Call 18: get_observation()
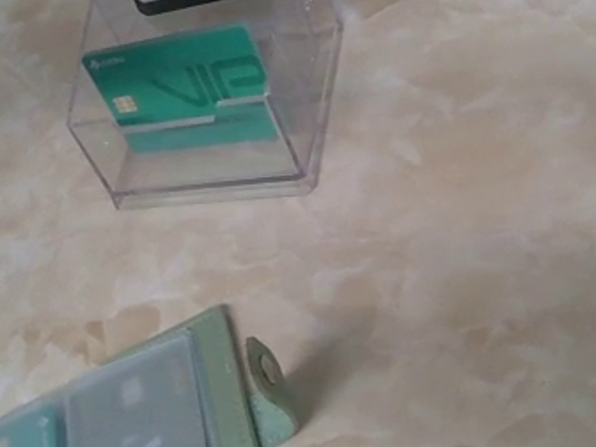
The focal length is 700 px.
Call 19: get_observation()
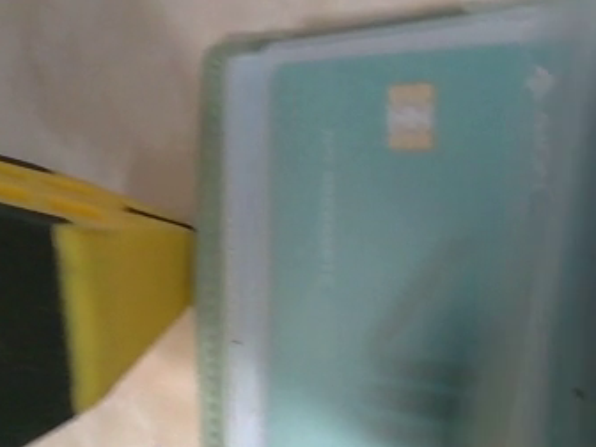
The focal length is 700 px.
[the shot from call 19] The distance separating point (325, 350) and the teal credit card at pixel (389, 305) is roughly 1.6 centimeters.
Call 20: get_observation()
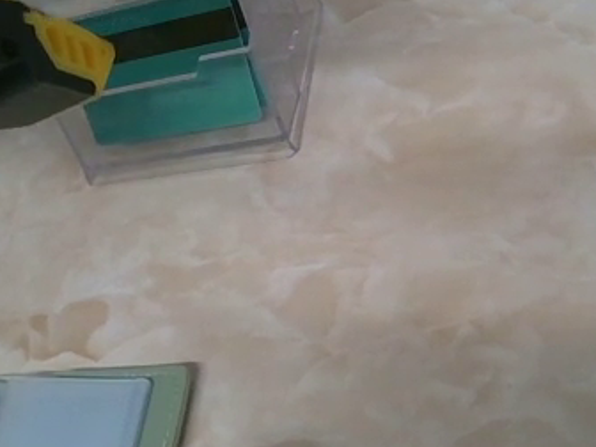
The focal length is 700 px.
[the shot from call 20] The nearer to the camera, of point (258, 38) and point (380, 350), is point (380, 350).
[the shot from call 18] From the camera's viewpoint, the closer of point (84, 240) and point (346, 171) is point (346, 171).
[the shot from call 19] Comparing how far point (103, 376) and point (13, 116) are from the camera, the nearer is point (103, 376).
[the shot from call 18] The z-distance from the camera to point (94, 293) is 32.3 centimeters.
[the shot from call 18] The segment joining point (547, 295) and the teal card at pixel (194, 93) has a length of 17.2 centimeters.
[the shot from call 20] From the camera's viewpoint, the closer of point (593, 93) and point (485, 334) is point (485, 334).
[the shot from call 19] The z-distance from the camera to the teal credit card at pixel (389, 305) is 11.9 centimeters.
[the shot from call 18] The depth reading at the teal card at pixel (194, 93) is 31.1 centimeters.
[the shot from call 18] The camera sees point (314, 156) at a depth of 30.5 centimeters.
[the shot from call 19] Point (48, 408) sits 12.2 centimeters from the camera.
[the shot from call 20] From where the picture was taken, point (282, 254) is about 26.3 centimeters away.
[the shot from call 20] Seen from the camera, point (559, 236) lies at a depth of 22.3 centimeters.
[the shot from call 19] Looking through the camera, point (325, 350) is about 12.7 centimeters away.
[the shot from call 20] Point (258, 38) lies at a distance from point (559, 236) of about 14.4 centimeters.
